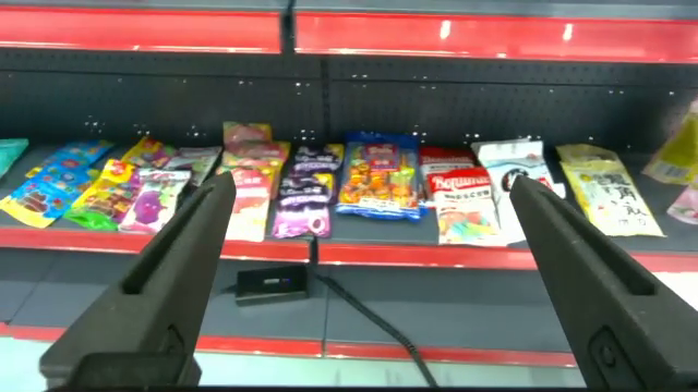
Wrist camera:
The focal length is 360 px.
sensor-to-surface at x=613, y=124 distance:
77.8 cm
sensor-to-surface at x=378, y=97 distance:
74.3 cm
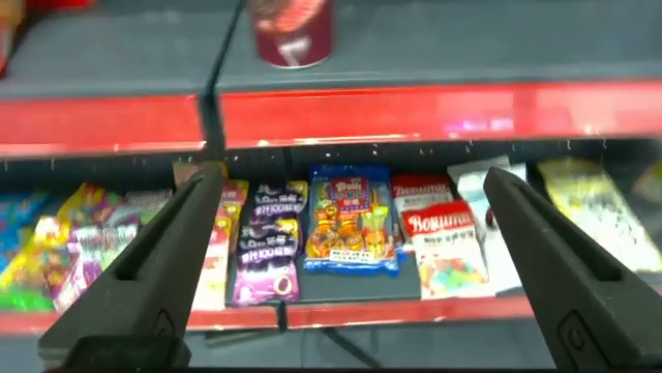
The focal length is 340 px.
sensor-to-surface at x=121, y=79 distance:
24.8 cm
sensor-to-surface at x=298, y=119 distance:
24.2 cm
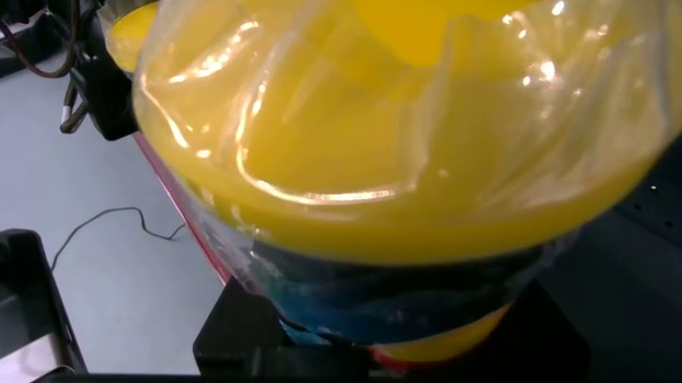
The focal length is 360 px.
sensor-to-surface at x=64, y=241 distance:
144.9 cm
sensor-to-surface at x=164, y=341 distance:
117.4 cm
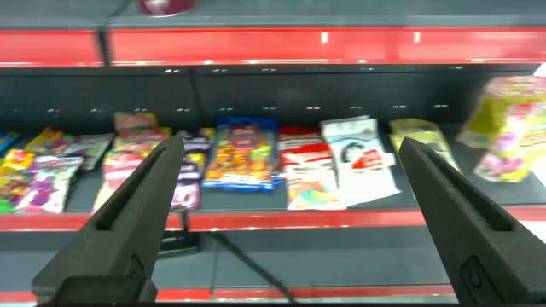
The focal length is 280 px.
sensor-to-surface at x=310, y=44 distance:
31.4 cm
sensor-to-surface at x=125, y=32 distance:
30.7 cm
